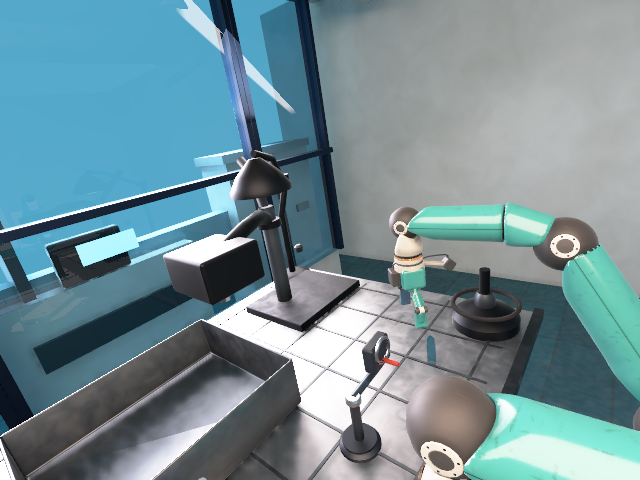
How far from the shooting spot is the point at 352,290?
5.473ft

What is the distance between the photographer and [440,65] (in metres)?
2.955

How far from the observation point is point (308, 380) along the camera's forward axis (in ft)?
3.759

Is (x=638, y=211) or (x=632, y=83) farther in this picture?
(x=638, y=211)

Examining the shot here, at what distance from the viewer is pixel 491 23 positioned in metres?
2.630

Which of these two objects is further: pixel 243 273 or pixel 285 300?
pixel 285 300

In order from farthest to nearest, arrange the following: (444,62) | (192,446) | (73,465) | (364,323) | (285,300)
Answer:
(444,62), (285,300), (364,323), (73,465), (192,446)

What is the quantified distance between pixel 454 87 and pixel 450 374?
2.652 m

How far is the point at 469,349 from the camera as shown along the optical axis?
3.819 feet

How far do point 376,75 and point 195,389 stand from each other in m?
3.174

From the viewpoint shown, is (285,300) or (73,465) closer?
(73,465)

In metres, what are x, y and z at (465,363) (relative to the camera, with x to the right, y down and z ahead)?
(0.467, 0.397, 1.106)

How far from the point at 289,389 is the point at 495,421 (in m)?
0.851

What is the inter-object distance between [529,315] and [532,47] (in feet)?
7.345

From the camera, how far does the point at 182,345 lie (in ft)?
4.175

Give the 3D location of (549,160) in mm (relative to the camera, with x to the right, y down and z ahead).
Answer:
(1800, -623, 2700)

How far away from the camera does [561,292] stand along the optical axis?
2876 millimetres

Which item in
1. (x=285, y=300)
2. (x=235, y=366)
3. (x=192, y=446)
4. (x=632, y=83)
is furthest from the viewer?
(x=632, y=83)

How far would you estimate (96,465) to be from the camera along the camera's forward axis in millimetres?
949

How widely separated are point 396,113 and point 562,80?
1328 mm

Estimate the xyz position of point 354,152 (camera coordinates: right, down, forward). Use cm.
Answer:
(38.1, -96.6, 380.3)

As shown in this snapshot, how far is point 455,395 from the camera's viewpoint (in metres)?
0.257

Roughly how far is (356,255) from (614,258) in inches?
96.64
